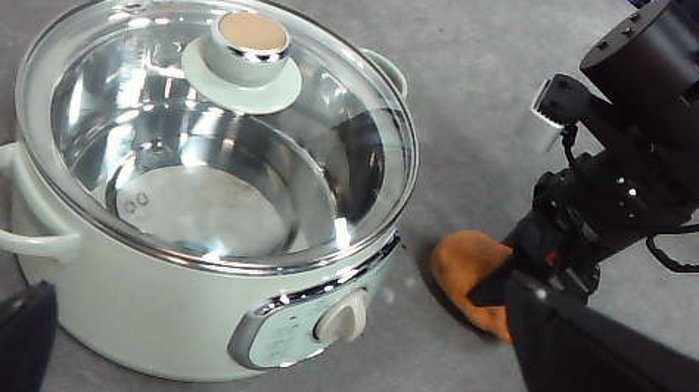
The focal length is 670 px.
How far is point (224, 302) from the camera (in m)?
0.337
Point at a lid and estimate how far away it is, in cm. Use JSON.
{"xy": [140, 126], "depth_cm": 48.4}
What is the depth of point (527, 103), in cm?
72.7
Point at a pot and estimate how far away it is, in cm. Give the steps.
Pixel: (140, 304)
Opposite edges: (14, 92), (382, 274)
Size in pixels = √((382 − 14)² + (274 − 92)²) = 411 px
Actual size ≈ 22.8 cm
Distance from the camera = focal length × actual size ÷ size in pixels = 670 × 22.8 ÷ 411 = 37.2 cm
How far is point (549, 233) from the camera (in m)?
0.446
